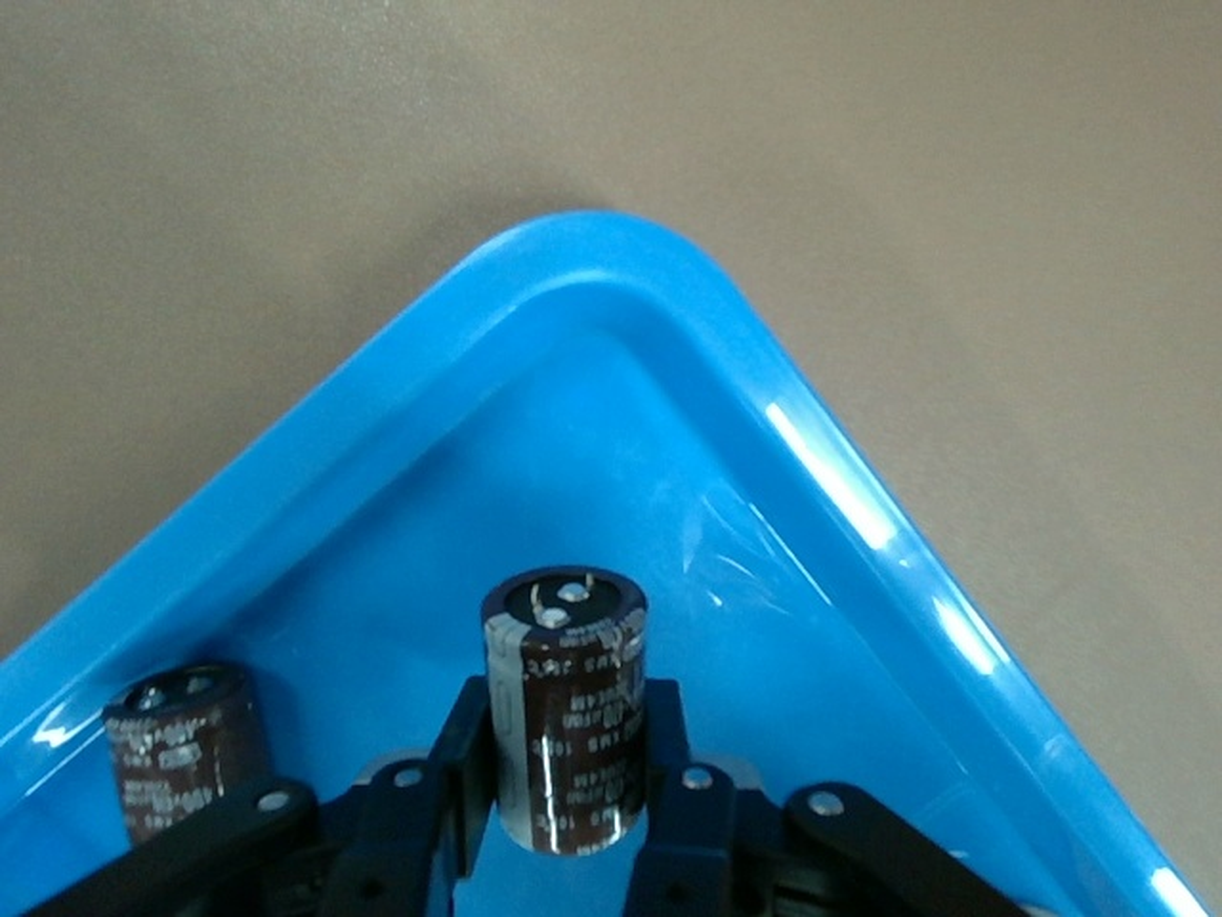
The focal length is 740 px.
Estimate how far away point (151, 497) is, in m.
0.177
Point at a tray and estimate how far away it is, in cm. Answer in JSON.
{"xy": [842, 495], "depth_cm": 15.3}
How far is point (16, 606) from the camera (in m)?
0.181
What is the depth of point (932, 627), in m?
0.161
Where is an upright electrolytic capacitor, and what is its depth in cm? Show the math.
Location: (564, 711)
Edges: (564, 566), (564, 854)
Apparent size = 854 - 566 = 288 px
True size ≈ 5.2 cm
Depth = focal length × true size / apparent size = 740 × 5.2 / 288 = 13.4 cm
